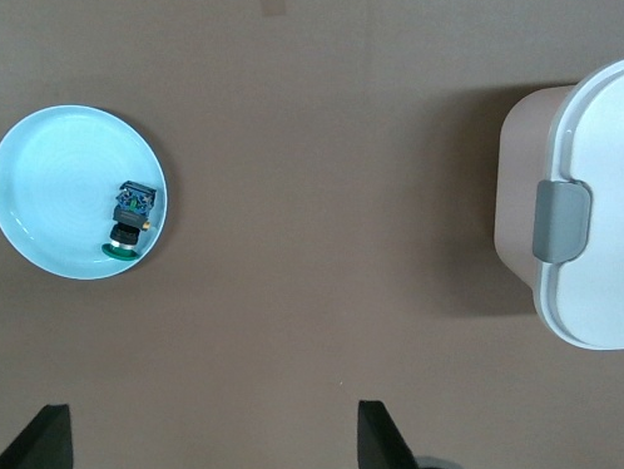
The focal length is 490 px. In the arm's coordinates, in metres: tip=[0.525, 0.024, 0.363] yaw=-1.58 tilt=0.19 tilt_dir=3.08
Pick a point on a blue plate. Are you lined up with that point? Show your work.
Blue plate: at (44, 184)
Where the gripper would land: (241, 189)
Error right in the picture ≈ -0.210 m
Error up in the picture ≈ 0.010 m
Picture right, in the arm's axes = (cos(yaw), sin(yaw)) = (cos(-1.58), sin(-1.58)) = (-0.009, -1.000)
Picture up, in the arm's axes = (-sin(yaw), cos(yaw)) = (1.000, -0.009)
Move = error right × picture right + error up × picture up = -0.210 × (-0.009, -1.000) + 0.010 × (1.000, -0.009) = (0.012, 0.210) m
Target = tip + move = (0.525, 0.024) + (0.012, 0.210) = (0.537, 0.234) m
Distance to move = √(0.012² + 0.210²) = 0.210 m
Lined up (within 0.02 m)? 0.210 ≥ 0.02, so no
